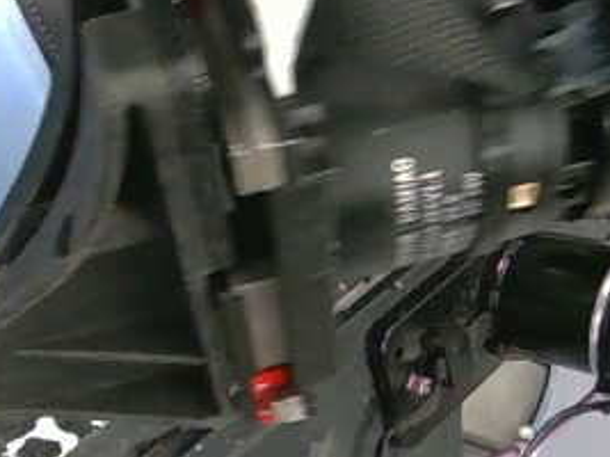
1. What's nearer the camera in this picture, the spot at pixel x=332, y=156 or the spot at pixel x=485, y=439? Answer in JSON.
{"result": "spot at pixel x=332, y=156"}
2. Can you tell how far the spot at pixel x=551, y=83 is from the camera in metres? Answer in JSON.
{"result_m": 0.196}
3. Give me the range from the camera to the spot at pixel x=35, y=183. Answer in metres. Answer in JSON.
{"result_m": 0.209}
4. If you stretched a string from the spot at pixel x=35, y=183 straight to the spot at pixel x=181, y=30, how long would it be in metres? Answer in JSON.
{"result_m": 0.057}
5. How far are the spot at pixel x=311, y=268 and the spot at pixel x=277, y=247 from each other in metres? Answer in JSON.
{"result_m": 0.008}
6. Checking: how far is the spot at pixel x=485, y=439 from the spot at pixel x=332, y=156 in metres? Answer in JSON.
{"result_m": 0.378}
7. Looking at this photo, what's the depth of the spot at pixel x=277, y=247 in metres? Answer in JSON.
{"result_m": 0.185}
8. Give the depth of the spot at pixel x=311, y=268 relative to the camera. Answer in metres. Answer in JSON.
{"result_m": 0.189}
